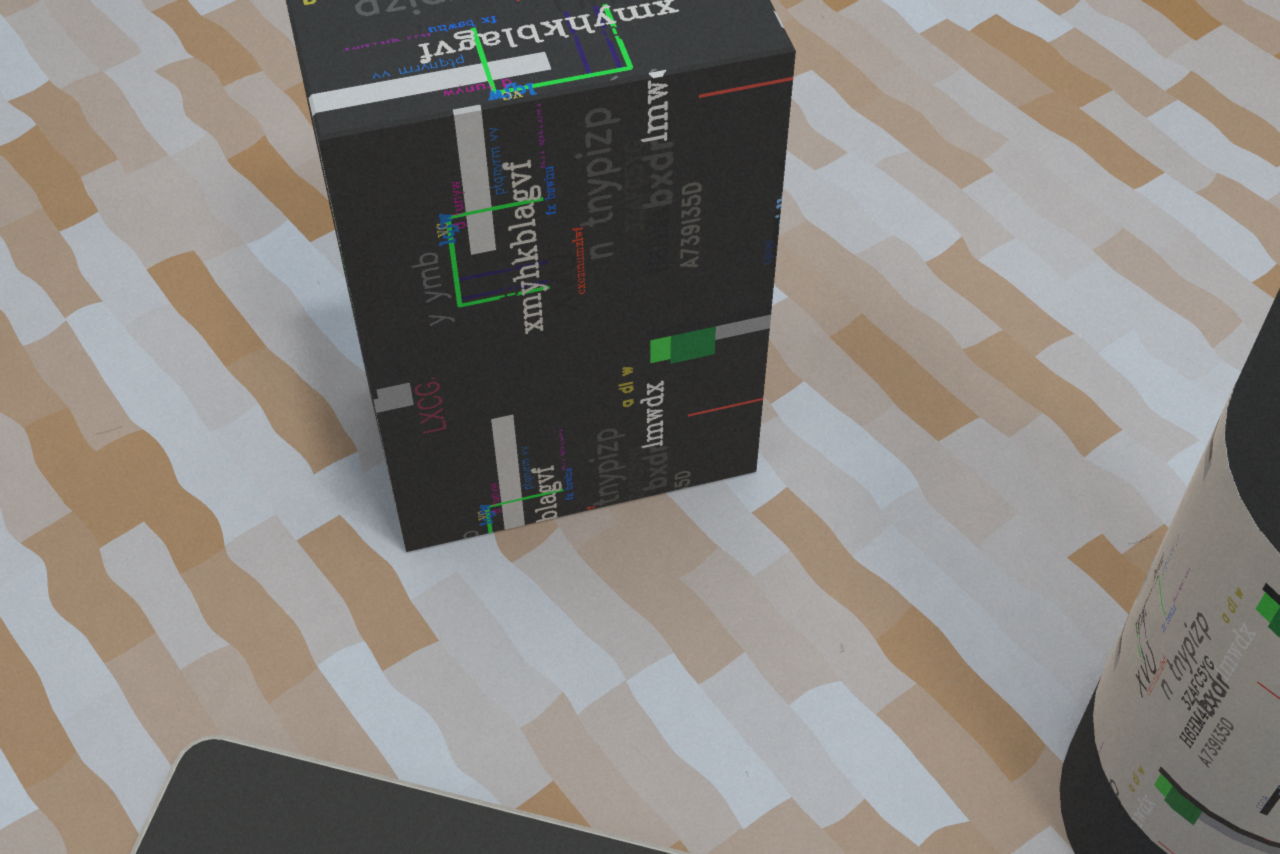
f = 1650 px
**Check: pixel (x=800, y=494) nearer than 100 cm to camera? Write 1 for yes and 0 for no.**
1

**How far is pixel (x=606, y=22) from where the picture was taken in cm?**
Close to 35.9 cm.

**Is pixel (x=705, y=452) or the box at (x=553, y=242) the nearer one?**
The nearer one is the box at (x=553, y=242).

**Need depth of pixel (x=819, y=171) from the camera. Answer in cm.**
I'd say 55.5 cm.

